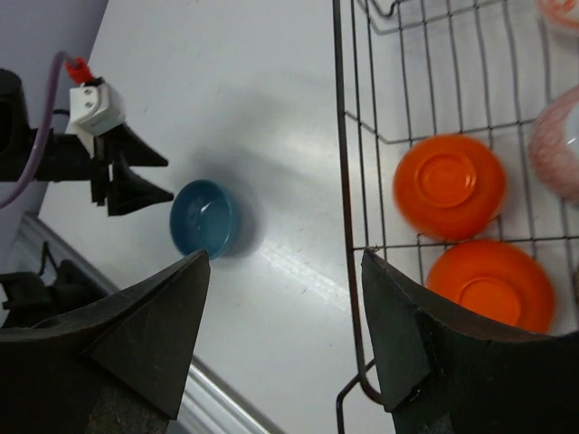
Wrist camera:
- the rack at (432, 67) distance from fingertips: 35.9 centimeters.
- L/R offset to the plain orange bowl at (449, 187): Right: 14.0 centimeters.
- the blue bowl at (204, 223) sideways correction: Left: 13.8 centimeters.
- claw tip to the patterned bowl at (554, 145) distance: 28.9 centimeters.
